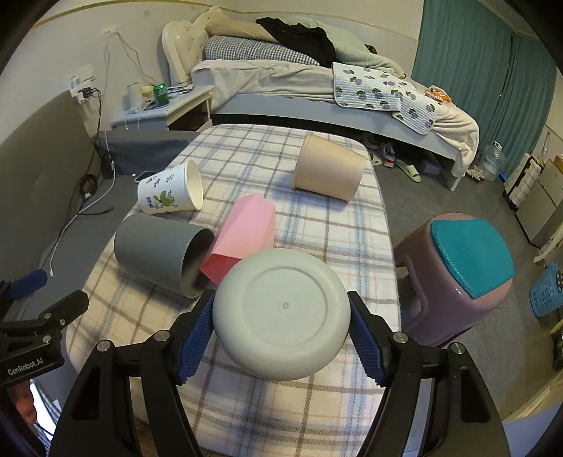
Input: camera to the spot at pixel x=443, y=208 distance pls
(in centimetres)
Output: 114 centimetres
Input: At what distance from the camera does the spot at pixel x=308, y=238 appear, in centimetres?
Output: 27 centimetres
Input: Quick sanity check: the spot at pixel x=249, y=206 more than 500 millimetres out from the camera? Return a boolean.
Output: false
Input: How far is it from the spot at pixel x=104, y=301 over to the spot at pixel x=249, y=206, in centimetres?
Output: 22 centimetres
